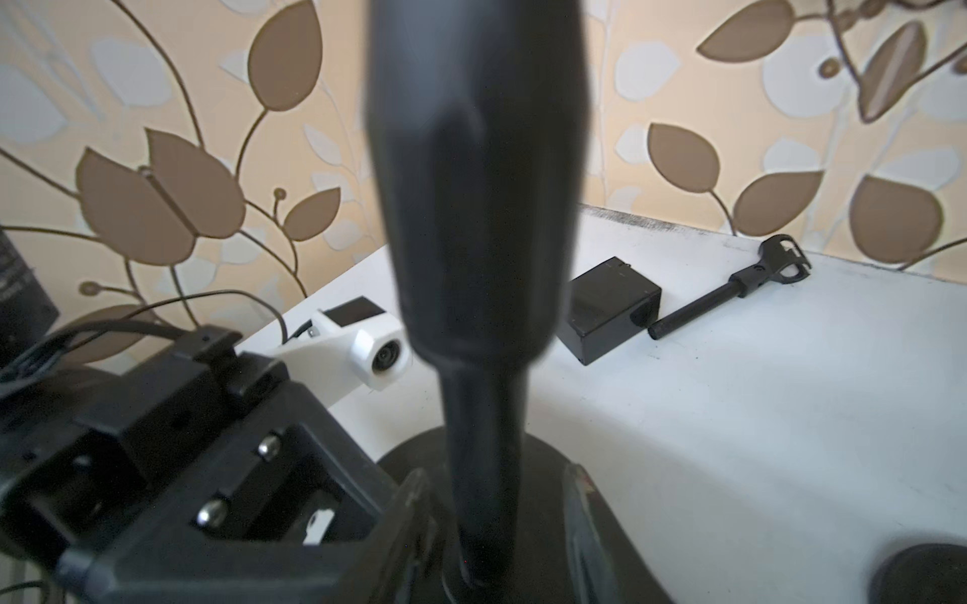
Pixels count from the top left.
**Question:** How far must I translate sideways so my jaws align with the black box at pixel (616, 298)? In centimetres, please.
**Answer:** 12.7 cm right.

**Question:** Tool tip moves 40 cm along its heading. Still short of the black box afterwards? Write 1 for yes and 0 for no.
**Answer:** 0

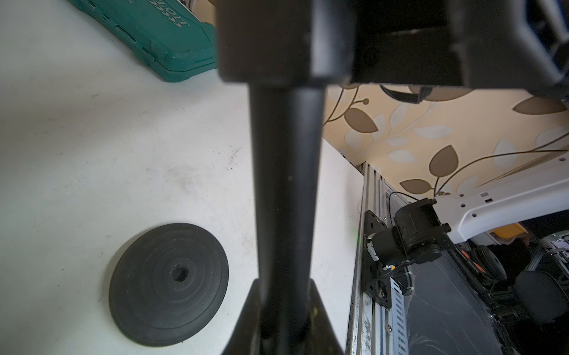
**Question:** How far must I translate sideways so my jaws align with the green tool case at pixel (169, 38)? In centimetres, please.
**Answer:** 19.4 cm left.

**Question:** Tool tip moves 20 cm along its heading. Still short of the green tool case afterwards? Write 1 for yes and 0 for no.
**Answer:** 1

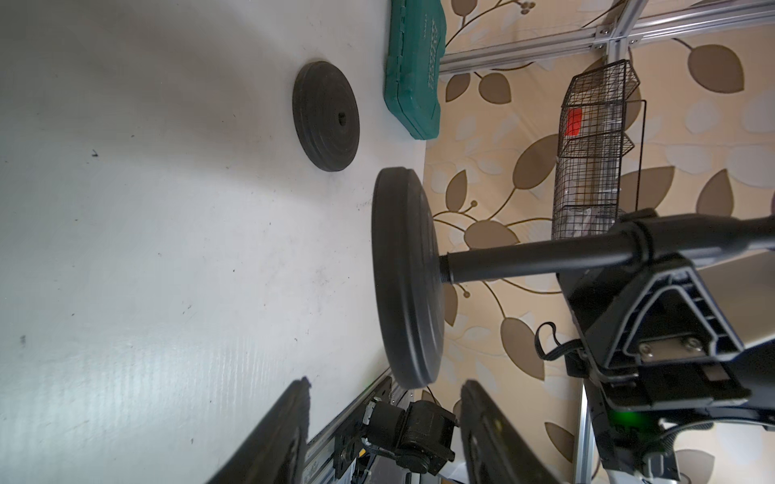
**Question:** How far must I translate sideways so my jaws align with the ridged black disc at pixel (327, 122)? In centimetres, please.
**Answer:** 6.5 cm left.

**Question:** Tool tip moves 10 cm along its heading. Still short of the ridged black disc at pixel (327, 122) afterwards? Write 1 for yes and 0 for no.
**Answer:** 1

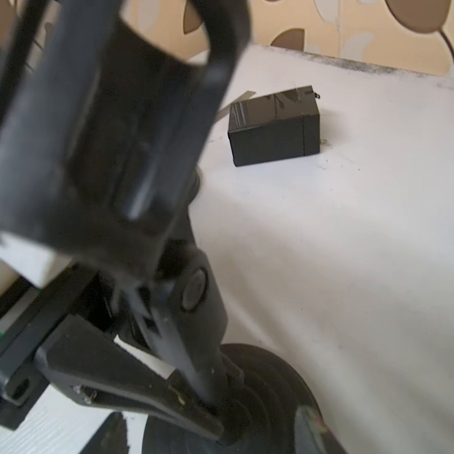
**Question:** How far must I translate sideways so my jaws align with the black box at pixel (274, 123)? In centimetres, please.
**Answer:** 7.2 cm right.

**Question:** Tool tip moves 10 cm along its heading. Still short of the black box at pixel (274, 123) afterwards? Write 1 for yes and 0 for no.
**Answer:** 1

